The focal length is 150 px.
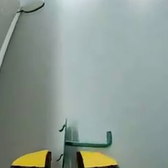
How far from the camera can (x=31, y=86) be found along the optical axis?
17.2 cm

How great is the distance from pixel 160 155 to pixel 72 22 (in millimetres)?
218

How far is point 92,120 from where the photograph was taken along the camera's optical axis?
14.0 cm

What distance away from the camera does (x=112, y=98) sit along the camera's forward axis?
0.150 metres

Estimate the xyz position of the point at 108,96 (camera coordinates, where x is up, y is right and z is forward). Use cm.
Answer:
(-1.3, 2.4, 15.1)

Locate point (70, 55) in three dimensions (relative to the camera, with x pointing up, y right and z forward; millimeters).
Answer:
(36, -17, 190)

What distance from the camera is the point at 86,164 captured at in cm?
8.4

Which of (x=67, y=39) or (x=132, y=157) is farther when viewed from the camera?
(x=67, y=39)

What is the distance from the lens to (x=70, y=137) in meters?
0.133

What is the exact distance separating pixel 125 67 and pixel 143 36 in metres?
0.063

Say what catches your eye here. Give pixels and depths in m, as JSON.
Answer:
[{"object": "small green metal hook assembly", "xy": [65, 143], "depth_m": 0.126}, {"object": "white worktop", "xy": [131, 41], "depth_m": 0.189}]

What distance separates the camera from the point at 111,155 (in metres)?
0.120

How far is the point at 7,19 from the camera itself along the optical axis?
23.6cm

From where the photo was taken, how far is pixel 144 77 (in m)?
0.157

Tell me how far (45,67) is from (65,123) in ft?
0.272

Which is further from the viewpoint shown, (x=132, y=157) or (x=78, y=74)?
(x=78, y=74)

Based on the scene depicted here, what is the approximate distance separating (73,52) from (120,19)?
0.098 meters

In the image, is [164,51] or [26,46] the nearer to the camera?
[164,51]
